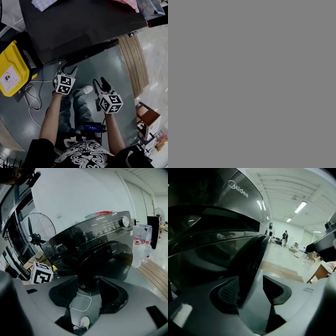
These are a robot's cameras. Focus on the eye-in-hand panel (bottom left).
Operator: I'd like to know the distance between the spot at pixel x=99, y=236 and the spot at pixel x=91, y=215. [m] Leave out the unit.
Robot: 0.260
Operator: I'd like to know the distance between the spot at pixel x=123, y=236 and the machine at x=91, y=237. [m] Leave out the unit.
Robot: 0.210
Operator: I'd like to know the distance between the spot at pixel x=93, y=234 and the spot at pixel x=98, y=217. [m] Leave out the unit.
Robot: 0.079
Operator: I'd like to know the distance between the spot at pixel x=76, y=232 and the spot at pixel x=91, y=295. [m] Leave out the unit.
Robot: 0.809
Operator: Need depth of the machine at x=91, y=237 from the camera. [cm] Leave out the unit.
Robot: 22.1
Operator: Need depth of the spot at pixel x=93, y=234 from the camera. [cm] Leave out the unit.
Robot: 21.6
